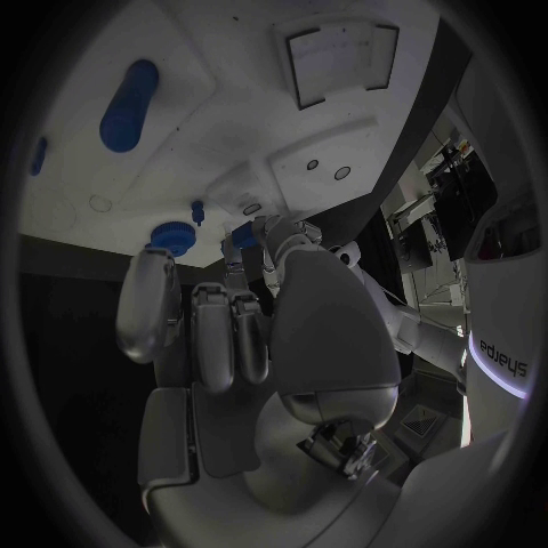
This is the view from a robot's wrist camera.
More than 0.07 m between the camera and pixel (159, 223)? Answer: yes
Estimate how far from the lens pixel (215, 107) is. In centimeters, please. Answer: 7.4 cm
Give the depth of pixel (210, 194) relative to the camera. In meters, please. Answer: 0.140 m
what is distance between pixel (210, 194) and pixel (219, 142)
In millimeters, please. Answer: 49 mm
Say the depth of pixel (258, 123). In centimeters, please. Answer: 9.6 cm
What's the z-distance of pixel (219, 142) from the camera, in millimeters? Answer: 100 mm
